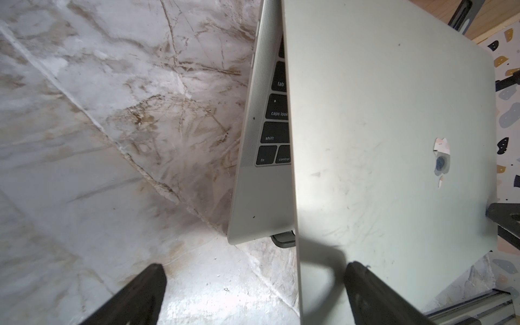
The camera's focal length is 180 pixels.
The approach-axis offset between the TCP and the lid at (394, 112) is 56 millimetres.
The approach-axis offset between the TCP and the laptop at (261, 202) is 86 millimetres.
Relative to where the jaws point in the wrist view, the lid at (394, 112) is 66 millimetres up.
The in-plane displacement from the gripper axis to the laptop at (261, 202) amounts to 5 millimetres right and 22 millimetres down.
